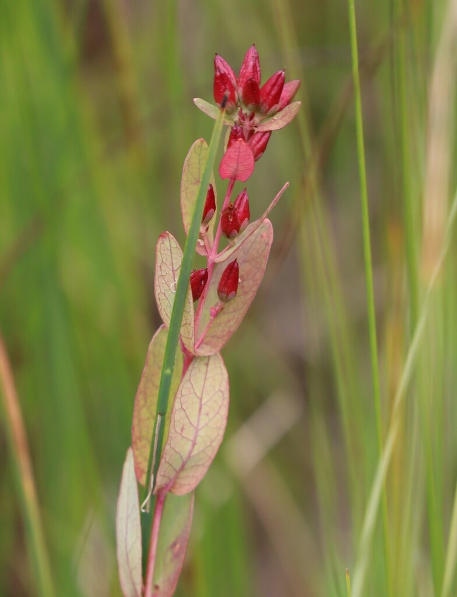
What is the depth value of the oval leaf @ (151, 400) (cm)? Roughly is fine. 17 cm
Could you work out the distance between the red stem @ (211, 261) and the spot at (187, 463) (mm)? 36 mm
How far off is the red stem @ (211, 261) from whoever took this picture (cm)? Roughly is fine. 17 cm
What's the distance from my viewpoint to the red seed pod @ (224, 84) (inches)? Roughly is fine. 6 in
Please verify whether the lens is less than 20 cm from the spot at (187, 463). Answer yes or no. yes
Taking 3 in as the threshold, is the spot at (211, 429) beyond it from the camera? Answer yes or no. yes
